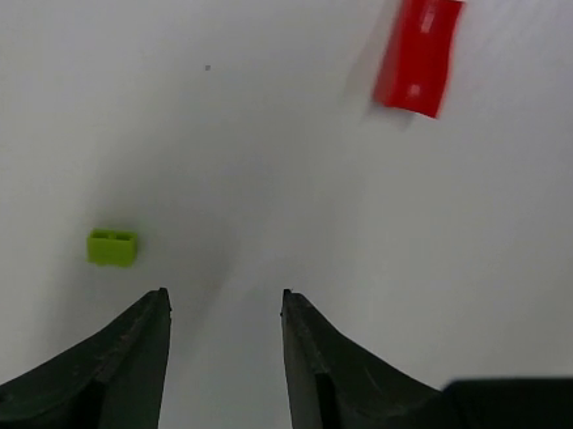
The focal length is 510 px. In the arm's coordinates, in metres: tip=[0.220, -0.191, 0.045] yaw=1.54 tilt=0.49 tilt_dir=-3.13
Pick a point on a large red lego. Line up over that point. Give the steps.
Large red lego: pixel (412, 80)
Where the gripper would land: (230, 249)
Gap right in the image ≈ 0.055 m
Gap up in the image ≈ 0.060 m
Image right, in the arm's axes = (cos(yaw), sin(yaw)) = (cos(1.54), sin(1.54)) = (0.031, 1.000)
Image up, in the arm's axes = (-sin(yaw), cos(yaw)) = (-1.000, 0.031)
Move = gap right × image right + gap up × image up = 0.055 × (0.031, 1.000) + 0.060 × (-1.000, 0.031) = (-0.058, 0.057) m
Target = tip + move = (0.220, -0.191) + (-0.058, 0.057) = (0.162, -0.134) m
Length of the move = √((-0.058)² + 0.057²) = 0.081 m
Lined up before the move (within 0.02 m)? 0.081 ≥ 0.02, so no
